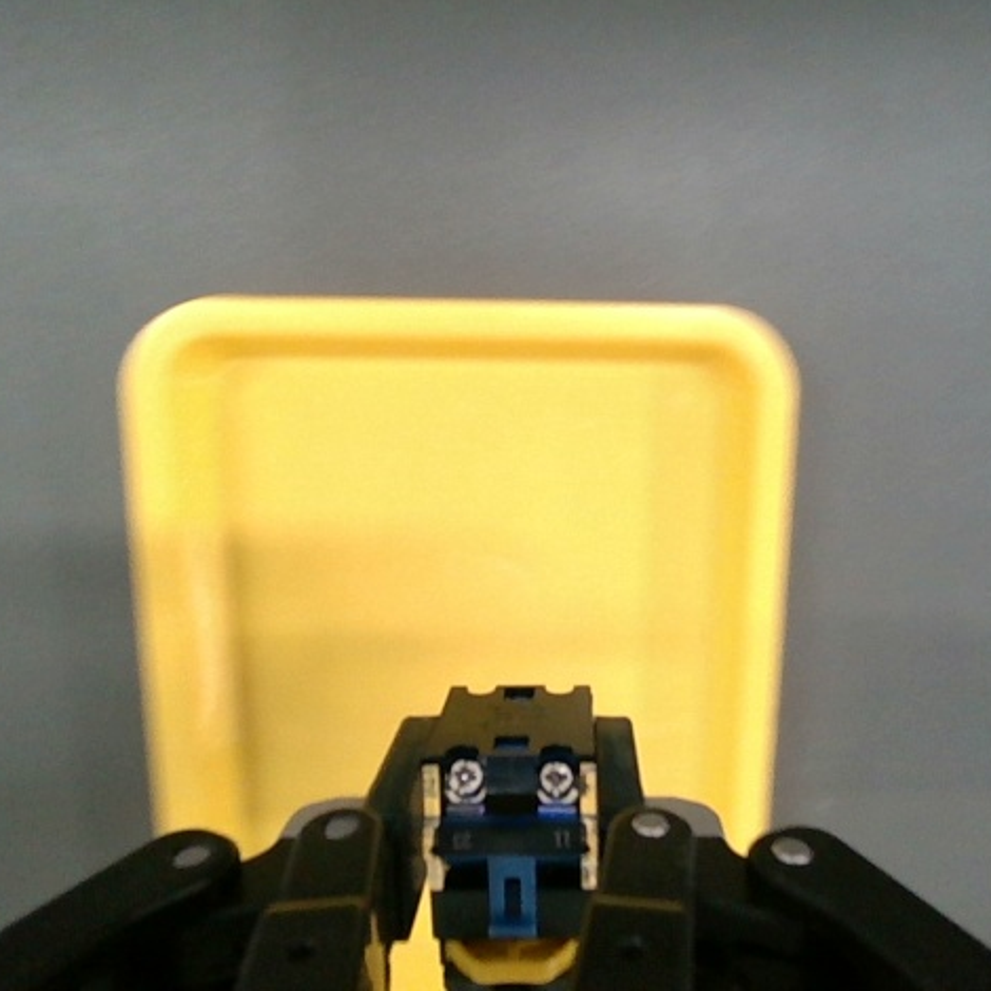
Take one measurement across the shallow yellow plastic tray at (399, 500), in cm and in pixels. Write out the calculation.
Physical size ≈ 26.7 cm
Edge pixels: (135, 575), (785, 575)
Apparent size = 785 - 135 = 650 px
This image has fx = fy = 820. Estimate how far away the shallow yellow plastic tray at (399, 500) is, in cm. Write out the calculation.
Distance = focal length · physical size / apparent size = 820 · 26.7 / 650 = 33.7 cm
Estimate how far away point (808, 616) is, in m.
0.379
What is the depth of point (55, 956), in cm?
9.0
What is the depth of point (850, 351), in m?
0.357
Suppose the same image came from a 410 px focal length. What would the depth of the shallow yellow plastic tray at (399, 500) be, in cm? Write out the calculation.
Distance = focal length · physical size / apparent size = 410 · 26.7 / 650 = 16.8 cm
